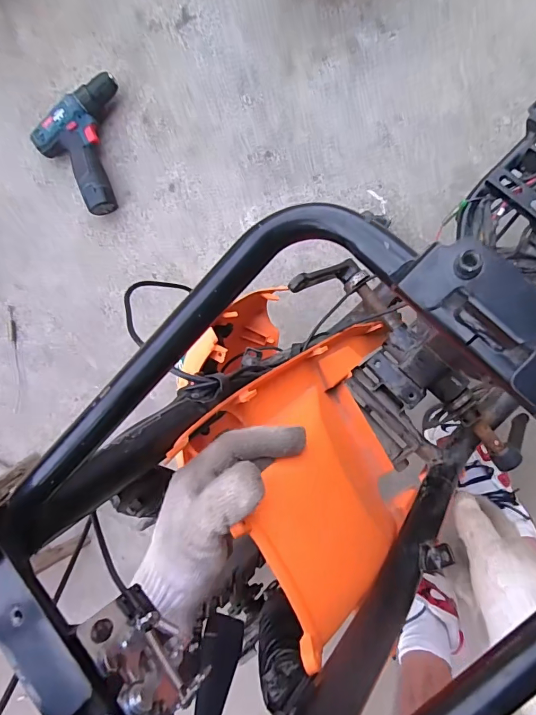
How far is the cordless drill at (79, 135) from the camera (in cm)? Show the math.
Edges: (99, 72), (98, 216)
Actual span ≈ 25.7 cm
Apparent span = √((99 − 98)² + (216 − 72)²) = 144 px
Focal length ≈ 420 px
Distance = focal length × actual span / apparent span = 420 × 25.7 / 144 = 75.0 cm
